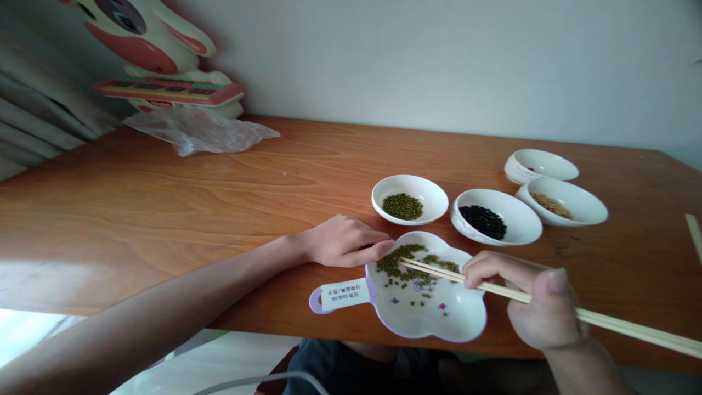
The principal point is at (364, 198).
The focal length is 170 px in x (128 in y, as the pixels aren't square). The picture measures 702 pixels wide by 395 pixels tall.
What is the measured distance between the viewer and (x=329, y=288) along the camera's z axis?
0.186m

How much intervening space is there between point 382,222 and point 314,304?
0.173 m

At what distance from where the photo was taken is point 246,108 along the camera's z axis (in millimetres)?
494

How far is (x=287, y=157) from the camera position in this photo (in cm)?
38.9

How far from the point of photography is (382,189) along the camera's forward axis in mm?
283

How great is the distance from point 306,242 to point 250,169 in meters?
0.265

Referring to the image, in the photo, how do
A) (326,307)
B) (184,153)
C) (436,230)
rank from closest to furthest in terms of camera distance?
1. (326,307)
2. (436,230)
3. (184,153)

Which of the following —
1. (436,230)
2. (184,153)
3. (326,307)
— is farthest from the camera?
(184,153)

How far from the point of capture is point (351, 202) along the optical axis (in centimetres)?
31.6

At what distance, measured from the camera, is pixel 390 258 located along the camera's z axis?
24.3 centimetres

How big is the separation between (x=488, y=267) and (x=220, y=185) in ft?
1.421

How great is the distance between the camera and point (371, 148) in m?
0.428

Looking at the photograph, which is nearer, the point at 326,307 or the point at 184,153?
the point at 326,307

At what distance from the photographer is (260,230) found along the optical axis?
0.268m

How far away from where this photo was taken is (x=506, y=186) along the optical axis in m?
0.380

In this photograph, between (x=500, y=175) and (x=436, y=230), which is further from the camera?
(x=500, y=175)

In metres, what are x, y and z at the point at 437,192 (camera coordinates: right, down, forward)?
(0.119, -0.013, 0.278)

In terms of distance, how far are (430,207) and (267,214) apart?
10.74 inches

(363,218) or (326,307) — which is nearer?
(326,307)

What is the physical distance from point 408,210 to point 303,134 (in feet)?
1.241

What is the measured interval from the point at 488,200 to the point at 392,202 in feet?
0.539

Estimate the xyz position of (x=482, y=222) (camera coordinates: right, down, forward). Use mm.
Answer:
(196, 54, 284)

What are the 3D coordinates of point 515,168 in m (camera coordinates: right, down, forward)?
(0.301, -0.080, 0.338)
